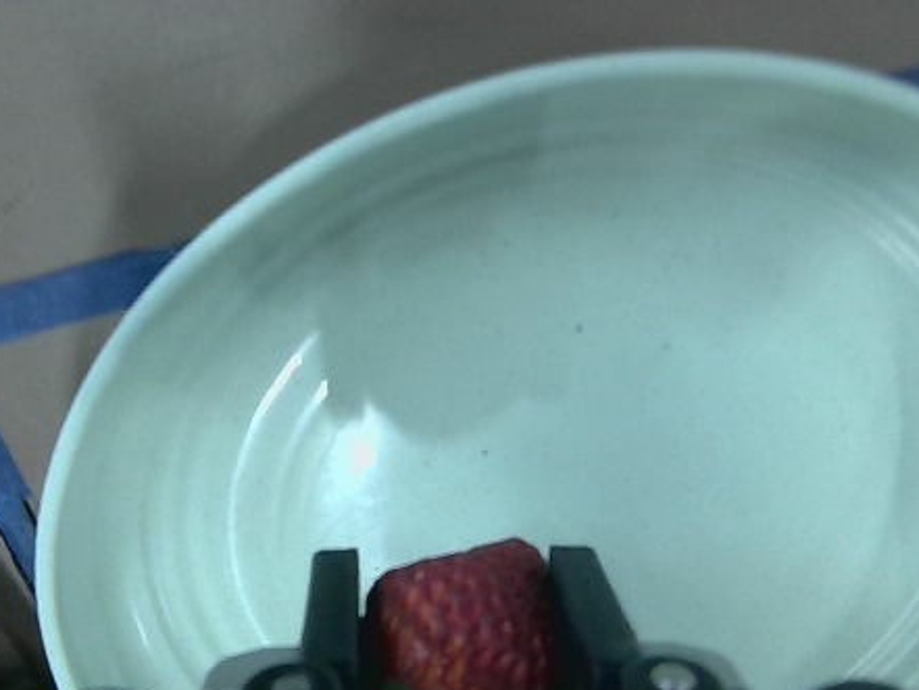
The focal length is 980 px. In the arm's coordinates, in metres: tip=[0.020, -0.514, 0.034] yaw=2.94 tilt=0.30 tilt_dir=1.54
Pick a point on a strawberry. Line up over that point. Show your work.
Strawberry: at (461, 643)
Where the gripper would land: (457, 600)
Gap right in the picture ≈ -0.002 m
Gap up in the picture ≈ 0.013 m (as if seen from straight overhead; perspective puts the point's pixel below the landing spot)
Picture right, in the arm's axes = (cos(yaw), sin(yaw)) = (cos(2.94), sin(2.94)) = (-0.980, 0.200)
Picture up, in the arm's axes = (-sin(yaw), cos(yaw)) = (-0.200, -0.980)
Move = gap right × picture right + gap up × picture up = -0.002 × (-0.980, 0.200) + 0.013 × (-0.200, -0.980) = (-0.001, -0.013) m
New position = tip + move = (0.020, -0.514) + (-0.001, -0.013) = (0.019, -0.527) m
Distance to move = √((-0.001)² + (-0.013)²) = 0.013 m
Lined up to begin with (within 0.02 m)? 0.013 < 0.02, so yes
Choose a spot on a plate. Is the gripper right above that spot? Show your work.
Plate: at (684, 313)
Where the gripper would land: (457, 600)
Gap right in the picture ≈ 0.041 m
Gap up in the picture ≈ 0.038 m
Picture right, in the arm's axes = (cos(yaw), sin(yaw)) = (cos(2.94), sin(2.94)) = (-0.980, 0.200)
Picture up, in the arm's axes = (-sin(yaw), cos(yaw)) = (-0.200, -0.980)
Move = gap right × picture right + gap up × picture up = 0.041 × (-0.980, 0.200) + 0.038 × (-0.200, -0.980) = (-0.048, -0.029) m
New position = tip + move = (0.020, -0.514) + (-0.048, -0.029) = (-0.028, -0.543) m
Distance to move = √((-0.048)² + (-0.029)²) = 0.056 m
Lined up (within 0.02 m)? 0.056 ≥ 0.02, so no
